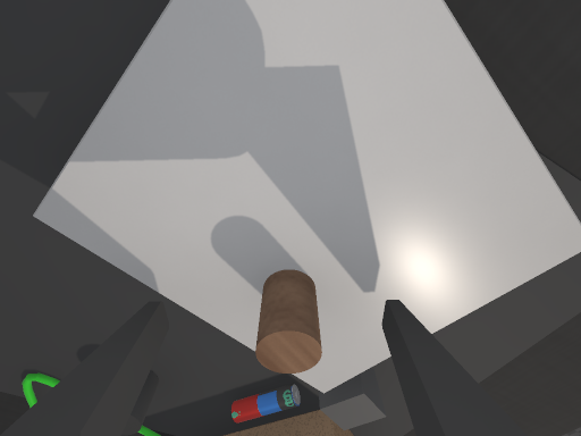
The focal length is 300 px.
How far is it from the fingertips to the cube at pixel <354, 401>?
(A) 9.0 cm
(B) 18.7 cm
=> A
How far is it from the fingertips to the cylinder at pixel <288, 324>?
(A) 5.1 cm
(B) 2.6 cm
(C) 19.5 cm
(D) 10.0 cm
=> B
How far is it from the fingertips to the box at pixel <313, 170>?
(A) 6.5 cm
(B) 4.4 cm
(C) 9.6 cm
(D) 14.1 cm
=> A
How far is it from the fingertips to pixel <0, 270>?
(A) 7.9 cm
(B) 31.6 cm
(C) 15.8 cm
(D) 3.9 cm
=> C
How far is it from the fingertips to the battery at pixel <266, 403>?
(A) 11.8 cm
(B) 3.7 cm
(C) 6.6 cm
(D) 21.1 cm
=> A
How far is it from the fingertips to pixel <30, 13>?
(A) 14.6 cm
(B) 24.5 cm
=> A
